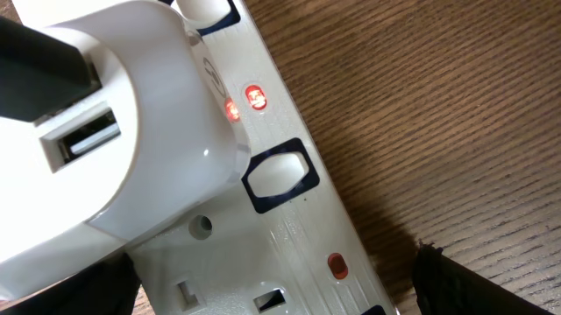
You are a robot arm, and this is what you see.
**Question:** am i left of the white adapter near (117, 162)
(Y/N)
**Answer:** N.

**Question:** Camera frame question: should the TCP go up or down to point at the white adapter near (117, 162)?
**Answer:** up

